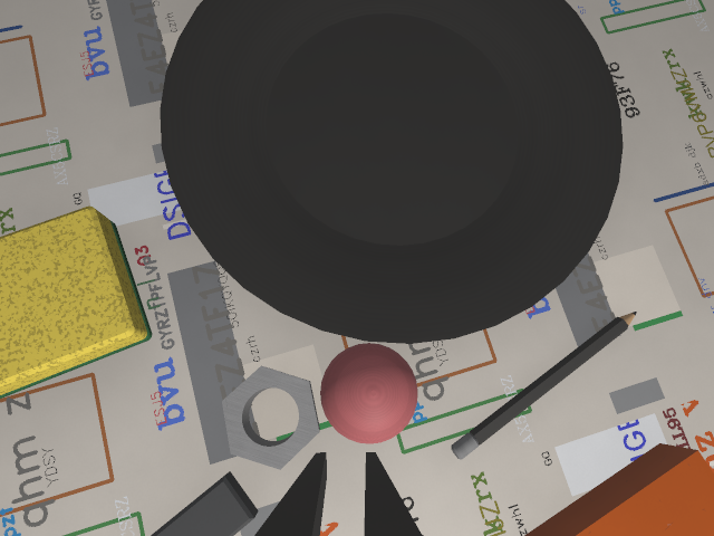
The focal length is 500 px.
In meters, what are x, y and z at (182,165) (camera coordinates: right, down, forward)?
(-0.085, -0.050, 0.245)

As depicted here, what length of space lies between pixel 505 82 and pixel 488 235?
9.1 centimetres

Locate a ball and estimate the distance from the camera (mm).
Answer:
[368, 393], 201 mm

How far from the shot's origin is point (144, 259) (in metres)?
0.25

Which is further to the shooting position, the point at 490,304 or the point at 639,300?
the point at 639,300

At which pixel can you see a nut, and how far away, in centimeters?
[244,431], 21.6 centimeters

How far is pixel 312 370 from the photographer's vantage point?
0.24 metres

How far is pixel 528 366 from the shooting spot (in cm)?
25.0

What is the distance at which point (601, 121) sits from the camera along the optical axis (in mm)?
266

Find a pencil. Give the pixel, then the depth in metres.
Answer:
(540, 386), 0.241 metres

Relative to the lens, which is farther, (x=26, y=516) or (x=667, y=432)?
(x=667, y=432)

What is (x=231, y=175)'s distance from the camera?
25.1 centimetres

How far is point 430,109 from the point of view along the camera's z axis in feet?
0.90

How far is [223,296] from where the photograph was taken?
9.79 inches

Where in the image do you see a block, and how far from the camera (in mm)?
(213, 511), 213 mm

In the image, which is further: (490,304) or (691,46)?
(691,46)

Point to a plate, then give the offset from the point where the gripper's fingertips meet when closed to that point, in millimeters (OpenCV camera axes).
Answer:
(393, 156), offset (23, -124, 97)

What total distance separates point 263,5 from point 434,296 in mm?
181

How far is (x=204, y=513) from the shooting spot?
212 mm

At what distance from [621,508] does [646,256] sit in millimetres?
128

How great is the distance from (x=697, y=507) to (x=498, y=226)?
15.0 cm

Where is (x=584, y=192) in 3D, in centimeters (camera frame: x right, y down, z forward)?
(11.6, -3.8, 25.7)

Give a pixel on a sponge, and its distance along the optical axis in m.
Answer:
(65, 298), 0.218 m
